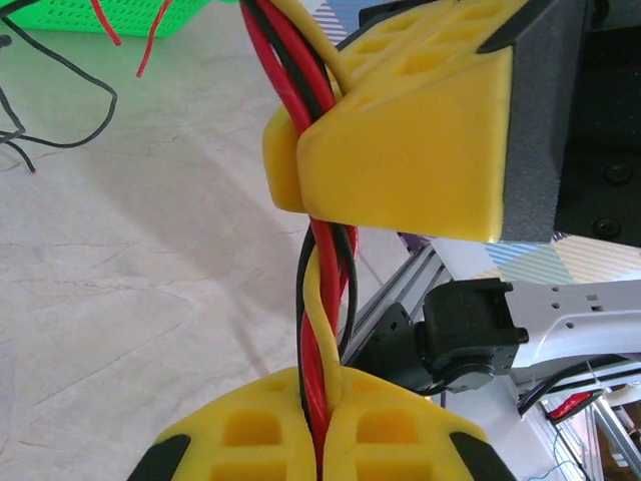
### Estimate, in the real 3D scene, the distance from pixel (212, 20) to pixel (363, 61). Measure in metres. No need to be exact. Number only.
0.52

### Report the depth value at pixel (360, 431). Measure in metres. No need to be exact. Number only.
0.07

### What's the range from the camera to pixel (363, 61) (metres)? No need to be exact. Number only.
0.08

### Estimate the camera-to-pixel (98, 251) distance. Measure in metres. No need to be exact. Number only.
0.27

